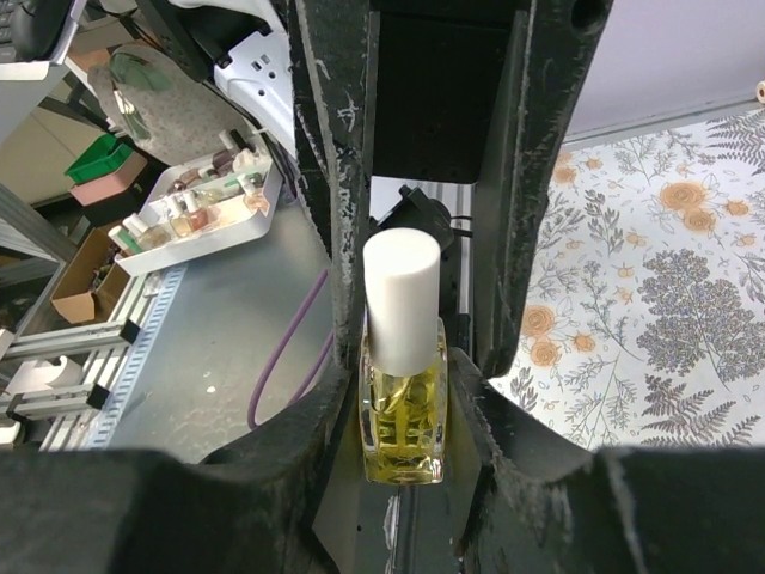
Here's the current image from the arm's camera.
(1) With image rows numbered from the top starting at zero, is the row number of the white cap at (401, 250) smaller than that of the bottle at (404, 373)?
(1) no
(2) yes
Solution: 2
(2) If a level laser beam moves upward across the image from its bottom, which of the bottle at (404, 373) or the white cap at (401, 250) does it cross first?
(1) the white cap
(2) the bottle
Solution: 2
